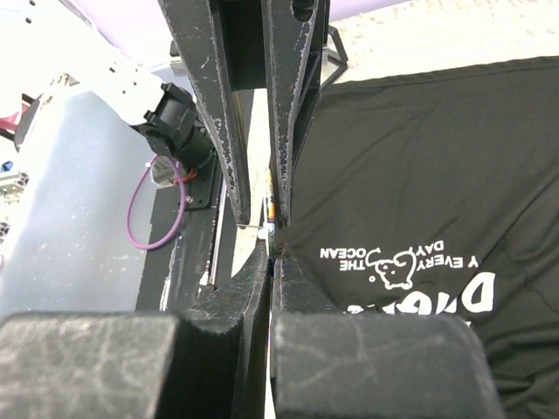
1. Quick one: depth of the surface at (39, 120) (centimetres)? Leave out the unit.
86.5
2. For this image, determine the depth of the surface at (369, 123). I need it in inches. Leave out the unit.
20.0
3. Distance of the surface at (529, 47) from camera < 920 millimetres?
yes
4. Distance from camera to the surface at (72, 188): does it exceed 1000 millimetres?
no
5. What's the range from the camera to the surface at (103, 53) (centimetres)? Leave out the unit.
40.4
